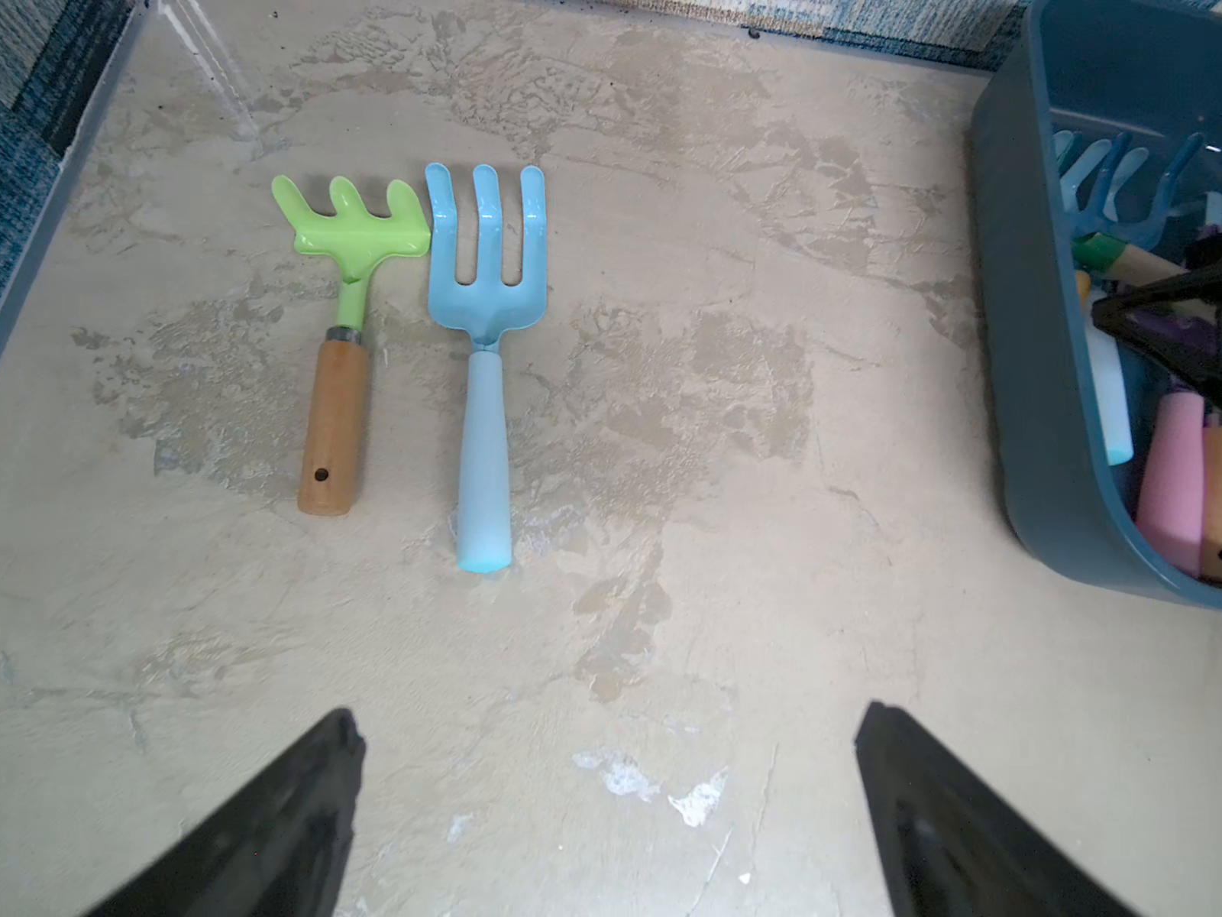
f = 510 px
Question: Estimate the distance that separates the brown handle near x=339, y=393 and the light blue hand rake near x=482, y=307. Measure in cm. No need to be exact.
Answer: Just about 8 centimetres.

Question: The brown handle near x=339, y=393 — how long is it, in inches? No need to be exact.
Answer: It's 3 inches long.

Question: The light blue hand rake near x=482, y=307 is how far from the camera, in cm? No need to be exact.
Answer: Close to 28 centimetres.

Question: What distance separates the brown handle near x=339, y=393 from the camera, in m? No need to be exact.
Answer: I'd estimate 0.25 metres.

